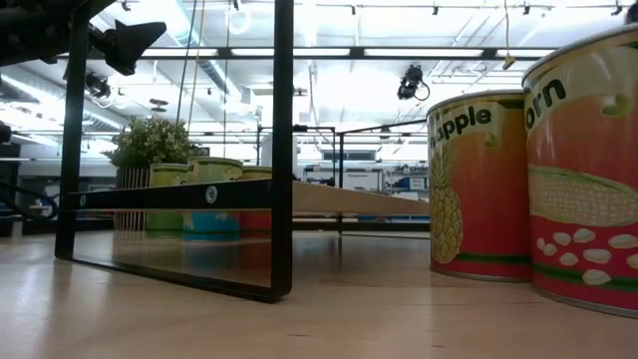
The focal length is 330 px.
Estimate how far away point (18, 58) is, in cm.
38.7
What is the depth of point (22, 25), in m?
0.361
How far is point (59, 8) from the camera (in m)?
0.326
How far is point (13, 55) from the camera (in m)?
0.381
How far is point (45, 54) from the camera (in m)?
0.390
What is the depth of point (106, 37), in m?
0.425
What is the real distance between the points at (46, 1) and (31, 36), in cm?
8.2
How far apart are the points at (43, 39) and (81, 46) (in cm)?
3.6
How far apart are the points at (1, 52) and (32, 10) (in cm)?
10.4
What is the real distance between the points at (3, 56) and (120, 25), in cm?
13.2
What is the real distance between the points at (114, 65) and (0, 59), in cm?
11.4
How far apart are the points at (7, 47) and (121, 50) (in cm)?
11.3
